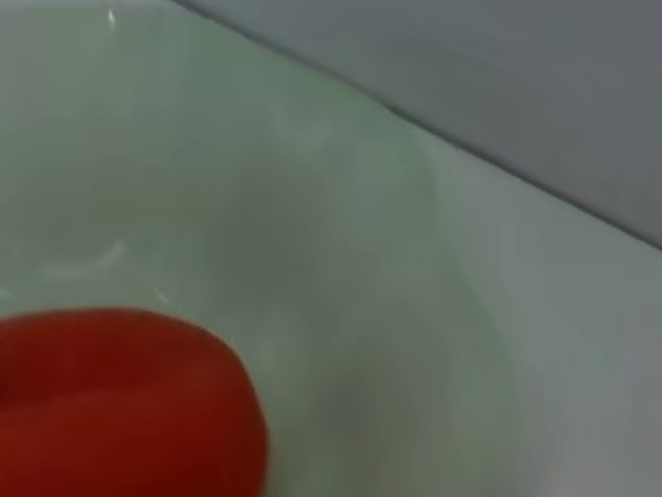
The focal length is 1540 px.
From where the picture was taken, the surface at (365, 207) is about 39 cm away.
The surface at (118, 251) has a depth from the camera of 40 cm.
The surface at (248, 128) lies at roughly 39 cm from the camera.
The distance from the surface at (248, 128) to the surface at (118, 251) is 5 cm.
